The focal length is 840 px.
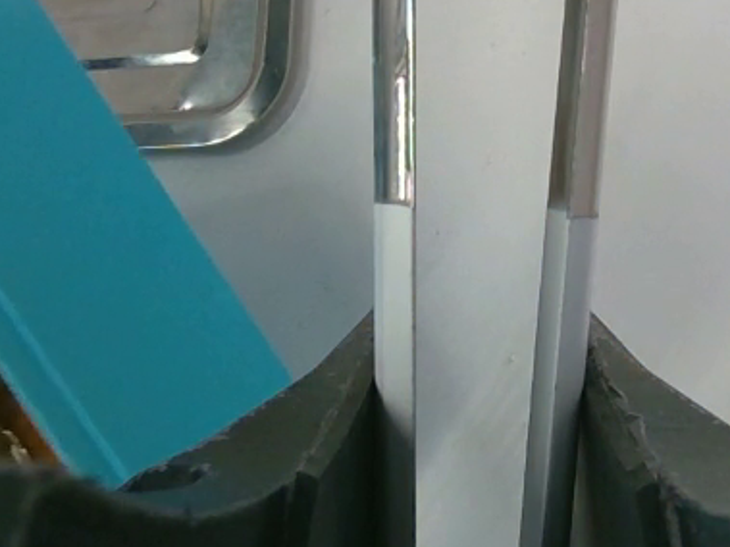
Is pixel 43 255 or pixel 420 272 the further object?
pixel 420 272

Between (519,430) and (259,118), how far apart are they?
160mm

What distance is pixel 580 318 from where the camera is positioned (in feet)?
0.339

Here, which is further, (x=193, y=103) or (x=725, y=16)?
(x=193, y=103)

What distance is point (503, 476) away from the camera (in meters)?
0.295

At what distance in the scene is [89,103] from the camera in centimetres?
20.9

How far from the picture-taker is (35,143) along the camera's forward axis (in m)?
0.196

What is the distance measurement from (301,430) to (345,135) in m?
0.255

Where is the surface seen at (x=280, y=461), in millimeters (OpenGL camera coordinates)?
(-8, -18, -82)

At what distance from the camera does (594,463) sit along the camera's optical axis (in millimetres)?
95

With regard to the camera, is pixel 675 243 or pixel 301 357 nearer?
pixel 675 243

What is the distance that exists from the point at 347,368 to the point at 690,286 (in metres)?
0.213

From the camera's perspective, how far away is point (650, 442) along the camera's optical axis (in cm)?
8.2

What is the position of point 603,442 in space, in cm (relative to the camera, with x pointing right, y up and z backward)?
(2.6, -1.8, -8.7)

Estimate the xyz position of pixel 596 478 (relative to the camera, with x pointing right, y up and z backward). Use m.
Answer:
(0.026, -0.023, -0.093)

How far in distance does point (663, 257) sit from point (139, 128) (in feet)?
0.716

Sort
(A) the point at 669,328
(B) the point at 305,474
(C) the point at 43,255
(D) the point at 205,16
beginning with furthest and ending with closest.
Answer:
(D) the point at 205,16, (A) the point at 669,328, (C) the point at 43,255, (B) the point at 305,474

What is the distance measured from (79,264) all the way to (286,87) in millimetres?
172

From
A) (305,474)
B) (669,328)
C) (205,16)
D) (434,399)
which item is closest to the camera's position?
(305,474)

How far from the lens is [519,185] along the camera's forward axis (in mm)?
312

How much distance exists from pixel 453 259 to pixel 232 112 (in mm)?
110

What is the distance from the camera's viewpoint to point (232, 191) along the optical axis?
34.5 centimetres

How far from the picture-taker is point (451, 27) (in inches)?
13.05
